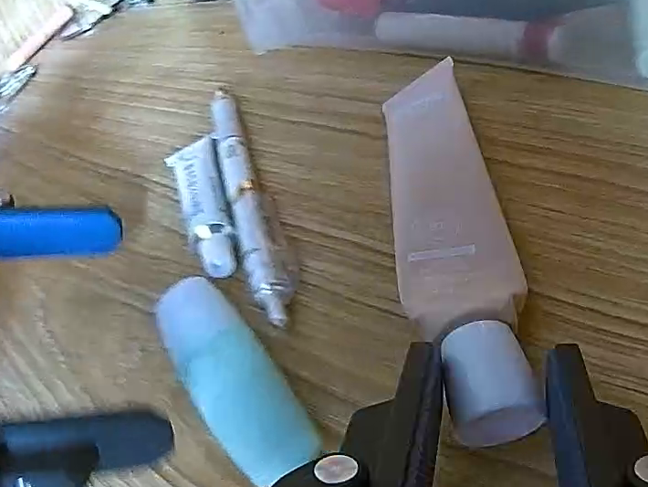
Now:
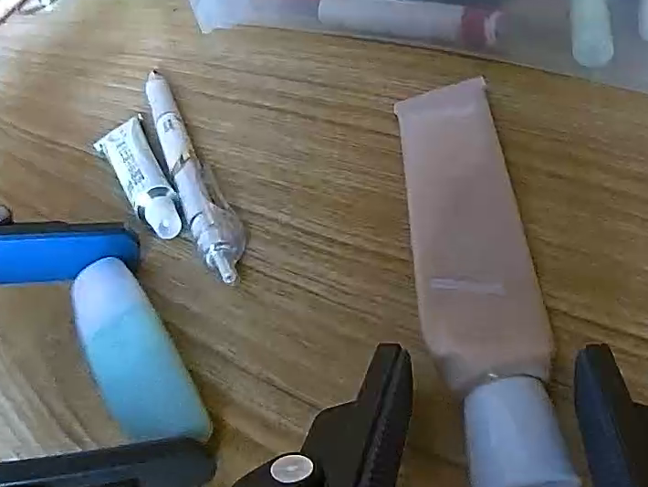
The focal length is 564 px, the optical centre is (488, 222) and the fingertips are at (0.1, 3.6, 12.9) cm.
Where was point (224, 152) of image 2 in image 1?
[291, 175]
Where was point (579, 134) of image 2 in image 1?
out of view
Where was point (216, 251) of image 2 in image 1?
[269, 291]
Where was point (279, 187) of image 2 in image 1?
[349, 209]
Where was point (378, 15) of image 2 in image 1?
[437, 33]
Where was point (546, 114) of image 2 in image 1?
[616, 128]
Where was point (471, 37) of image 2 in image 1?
[533, 53]
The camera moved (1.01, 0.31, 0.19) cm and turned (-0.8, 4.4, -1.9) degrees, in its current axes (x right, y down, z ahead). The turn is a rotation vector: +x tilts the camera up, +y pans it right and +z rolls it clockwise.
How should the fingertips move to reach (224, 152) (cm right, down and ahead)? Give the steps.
Same point in image 1: (291, 175)
Lens distortion: too large to triangulate
Estimated depth ≈ 19.0 cm
Right of the camera ≈ -9.7 cm
Down from the camera ≈ -2.6 cm
From the fingertips = (right, down, depth) - fingertips = (-9.7, -2.6, 19.0) - (0.1, 3.6, 12.9) = (-9.8, -6.2, 6.1) cm
If I closed now, would that point be between the fingertips? no
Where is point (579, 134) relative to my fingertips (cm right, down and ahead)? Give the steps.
Same point in image 1: out of view, so can't triangulate
Estimated depth ≈ 18.5 cm
Right of the camera = (x - centre x) × depth / focal length = (579 - 488) × 18.5 / 564 = 3.0 cm
Down from the camera = (y - centre y) × depth / focal length = (134 - 222) × 18.5 / 564 = -2.9 cm
From the fingertips = (right, down, depth) - fingertips = (3.0, -2.9, 18.5) - (0.1, 3.6, 12.9) = (2.9, -6.5, 5.6) cm
If I closed now, would that point be between the fingertips? no
